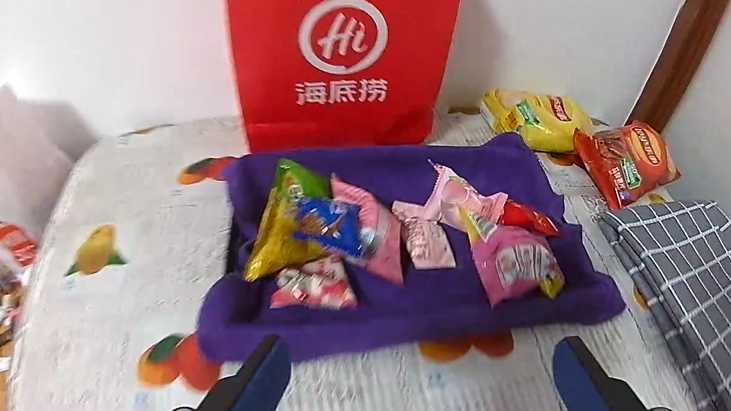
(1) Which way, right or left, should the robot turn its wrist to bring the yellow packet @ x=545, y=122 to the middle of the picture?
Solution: right
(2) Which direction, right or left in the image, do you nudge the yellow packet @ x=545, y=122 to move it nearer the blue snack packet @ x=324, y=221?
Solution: left
